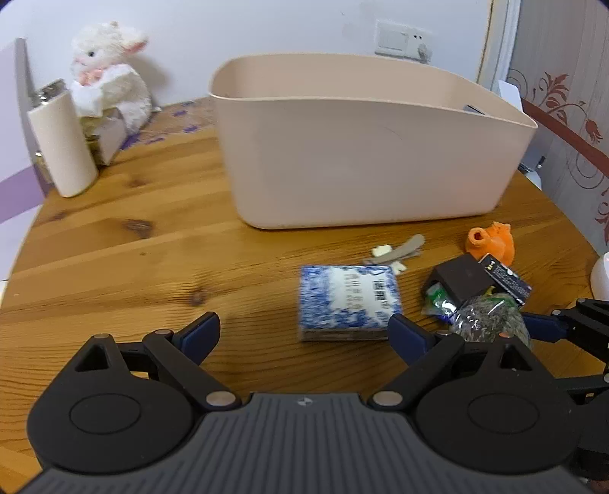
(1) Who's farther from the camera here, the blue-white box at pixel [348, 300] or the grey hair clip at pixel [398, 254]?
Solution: The grey hair clip, it's more distant.
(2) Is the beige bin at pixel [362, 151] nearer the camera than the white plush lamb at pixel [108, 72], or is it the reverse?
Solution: The beige bin is closer.
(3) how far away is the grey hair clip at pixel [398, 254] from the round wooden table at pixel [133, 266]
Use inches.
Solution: Estimated: 8.7 in.
